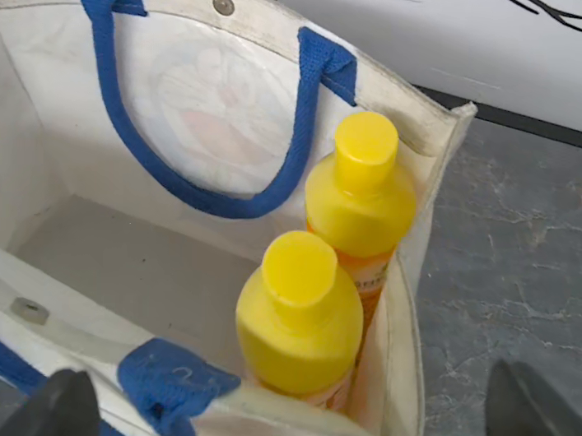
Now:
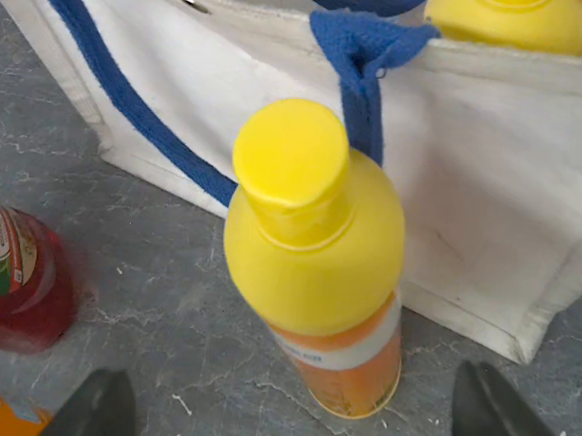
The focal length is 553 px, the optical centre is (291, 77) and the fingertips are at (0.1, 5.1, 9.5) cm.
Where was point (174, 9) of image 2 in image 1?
[11, 317]
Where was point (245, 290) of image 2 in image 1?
out of view
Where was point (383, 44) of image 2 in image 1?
[175, 404]
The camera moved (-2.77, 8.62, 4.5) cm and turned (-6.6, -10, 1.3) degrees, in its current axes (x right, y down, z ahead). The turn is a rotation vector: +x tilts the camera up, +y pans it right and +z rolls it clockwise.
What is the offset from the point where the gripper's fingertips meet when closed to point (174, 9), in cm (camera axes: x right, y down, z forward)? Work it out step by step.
Match in image 1: (11, 317)
Lens distortion: small, but non-square pixels can throw off triangulation
Depth by eye ≈ 22.2 cm
Right of the camera ≈ -4.7 cm
Down from the camera ≈ -2.5 cm
From the fingertips = (right, down, depth) − fingertips = (-4.7, -2.5, 22.2) − (0.1, 5.1, 9.5) = (-4.8, -7.6, 12.7) cm
Between the fingers? no
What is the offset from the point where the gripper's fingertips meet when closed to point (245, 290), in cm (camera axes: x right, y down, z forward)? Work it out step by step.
Match in image 1: out of view, so can't triangulate
Depth by eye ≈ 15.4 cm
Right of the camera ≈ -1.3 cm
Down from the camera ≈ 5.6 cm
From the fingertips = (right, down, depth) − fingertips = (-1.3, 5.6, 15.4) − (0.1, 5.1, 9.5) = (-1.4, 0.5, 5.9) cm
Between the fingers? no
